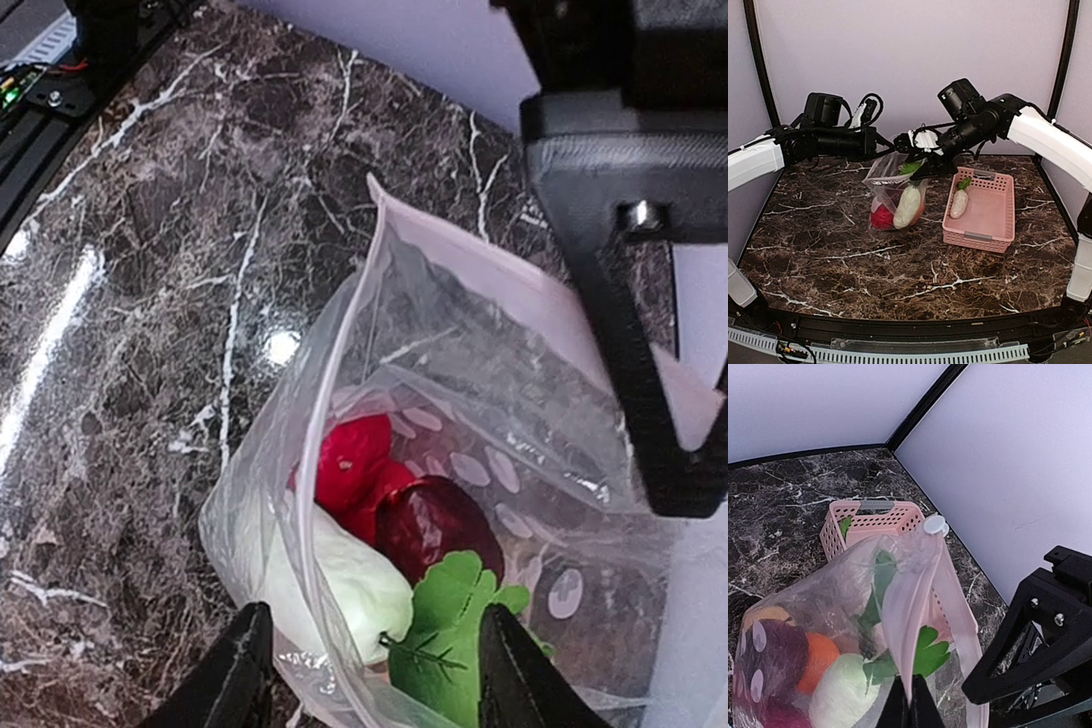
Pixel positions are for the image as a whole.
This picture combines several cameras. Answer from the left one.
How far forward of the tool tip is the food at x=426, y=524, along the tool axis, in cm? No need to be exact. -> 14 centimetres
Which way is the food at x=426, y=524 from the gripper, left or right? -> right
